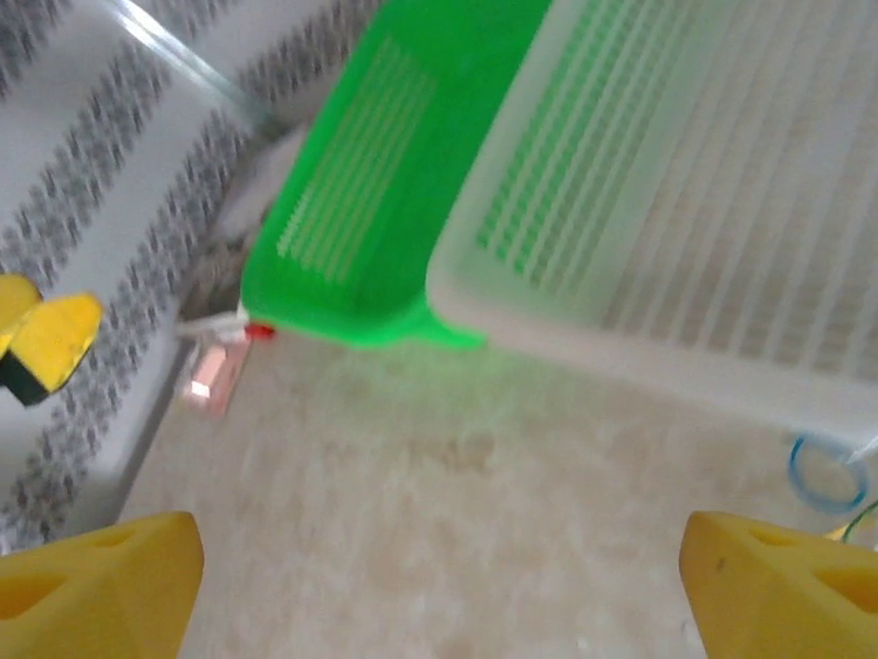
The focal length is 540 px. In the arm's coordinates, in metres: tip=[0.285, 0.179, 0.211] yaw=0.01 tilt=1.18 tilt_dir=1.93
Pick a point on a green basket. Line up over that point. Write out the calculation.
Green basket: pixel (336, 267)
Spot straight below the gripper: (751, 632)
Offset right in the image ~ -0.254 m
Offset up in the image ~ 0.315 m
Image right, in the arm's axes = (cos(yaw), sin(yaw)) = (cos(0.01), sin(0.01)) = (1.000, 0.010)
Image up, in the arm's axes = (-sin(yaw), cos(yaw)) = (-0.010, 1.000)
Move = offset right * image right + offset up * image up = -0.254 * (1.000, 0.010) + 0.315 * (-0.010, 1.000) = (-0.257, 0.312) m
New position = tip + move = (0.285, 0.179) + (-0.257, 0.312) = (0.028, 0.491) m
Length of the move = sqrt((-0.257)**2 + 0.312**2) = 0.404 m
Already lined up (within 0.02 m)? 0.404 >= 0.02, so no
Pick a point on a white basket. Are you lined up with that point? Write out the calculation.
White basket: pixel (663, 225)
Spot straight below the gripper: (751, 632)
Offset right in the image ~ 0.018 m, after correcting for the viewing angle (in raw pixels, the point is left of the landing spot)
Offset up in the image ~ 0.213 m
Image right, in the arm's axes = (cos(yaw), sin(yaw)) = (cos(0.01), sin(0.01)) = (1.000, 0.010)
Image up, in the arm's axes = (-sin(yaw), cos(yaw)) = (-0.010, 1.000)
Move = offset right * image right + offset up * image up = 0.018 * (1.000, 0.010) + 0.213 * (-0.010, 1.000) = (0.016, 0.213) m
New position = tip + move = (0.285, 0.179) + (0.016, 0.213) = (0.301, 0.392) m
Length of the move = sqrt(0.016**2 + 0.213**2) = 0.214 m
Lined up (within 0.02 m)? 0.214 >= 0.02, so no
